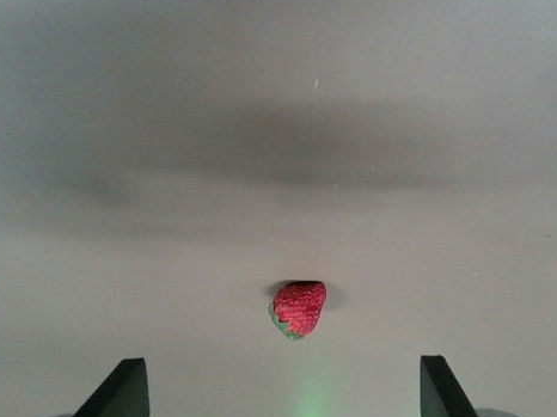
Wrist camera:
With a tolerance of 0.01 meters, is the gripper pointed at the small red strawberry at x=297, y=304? no
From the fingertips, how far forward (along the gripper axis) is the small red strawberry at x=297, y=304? 5 inches more.
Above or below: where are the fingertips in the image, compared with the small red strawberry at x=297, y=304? In the image, the fingertips are below the small red strawberry at x=297, y=304.
